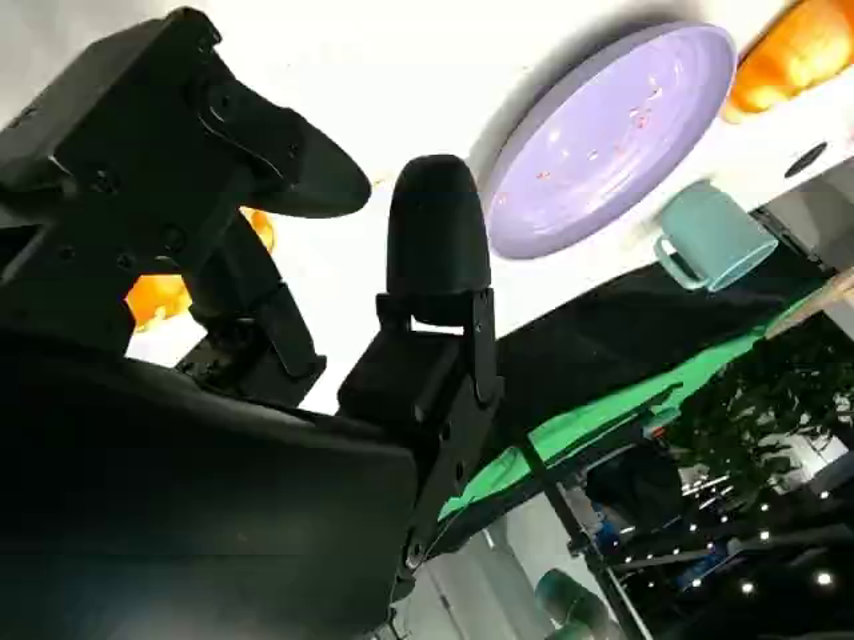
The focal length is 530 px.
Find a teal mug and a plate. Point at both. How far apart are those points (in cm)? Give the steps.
Teal mug: at (713, 239), depth ~ 51.3 cm
Plate: at (614, 134), depth ~ 36.8 cm
Difference across the image ~ 15.8 cm
Depth difference = 51.3 - 36.8 = 14.5 cm
Distance = sqrt(difference across the image**2 + depth difference**2) = sqrt(15.8**2 + 14.5**2) = 21.4 cm
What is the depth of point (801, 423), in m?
3.328
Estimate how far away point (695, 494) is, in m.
4.232
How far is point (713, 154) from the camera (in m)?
0.492
